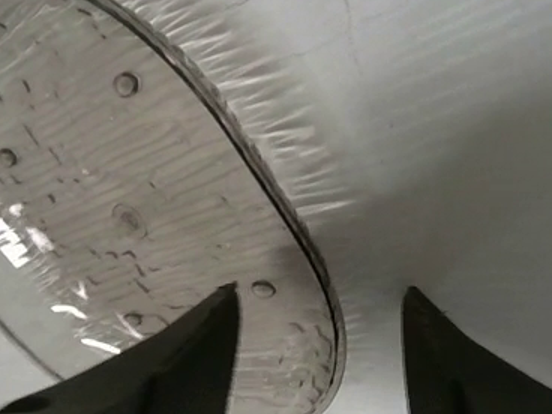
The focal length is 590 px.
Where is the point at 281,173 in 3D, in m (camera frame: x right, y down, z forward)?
(0.002, -0.008, 0.143)

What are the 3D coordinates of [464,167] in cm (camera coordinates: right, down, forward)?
(3.9, -0.8, 11.9)

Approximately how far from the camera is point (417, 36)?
110mm

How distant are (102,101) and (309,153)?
0.059 m

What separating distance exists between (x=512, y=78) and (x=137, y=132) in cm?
9.6

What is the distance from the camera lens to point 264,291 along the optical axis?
16.9cm

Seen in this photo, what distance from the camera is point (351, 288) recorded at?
0.152m

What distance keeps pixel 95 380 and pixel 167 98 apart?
7.8 cm

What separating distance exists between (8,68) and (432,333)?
13.5 cm

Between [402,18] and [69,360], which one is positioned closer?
[402,18]

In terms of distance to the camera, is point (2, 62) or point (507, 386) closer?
point (507, 386)

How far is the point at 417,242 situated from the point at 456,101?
1.44 inches

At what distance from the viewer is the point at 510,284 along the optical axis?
0.420 ft

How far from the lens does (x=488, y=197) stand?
0.393 ft

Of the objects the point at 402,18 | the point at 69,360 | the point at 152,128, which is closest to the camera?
the point at 402,18

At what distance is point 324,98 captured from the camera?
12.7 cm

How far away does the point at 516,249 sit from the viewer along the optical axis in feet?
0.403

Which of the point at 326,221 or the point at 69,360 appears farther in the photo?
the point at 69,360

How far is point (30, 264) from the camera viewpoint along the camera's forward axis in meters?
0.223

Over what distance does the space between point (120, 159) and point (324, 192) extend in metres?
0.062

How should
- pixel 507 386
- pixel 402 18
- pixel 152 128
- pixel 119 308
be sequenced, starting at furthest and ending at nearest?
1. pixel 119 308
2. pixel 152 128
3. pixel 402 18
4. pixel 507 386

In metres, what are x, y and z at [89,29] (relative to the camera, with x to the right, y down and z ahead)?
(-0.044, -0.042, 0.148)

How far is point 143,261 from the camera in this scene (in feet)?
0.621
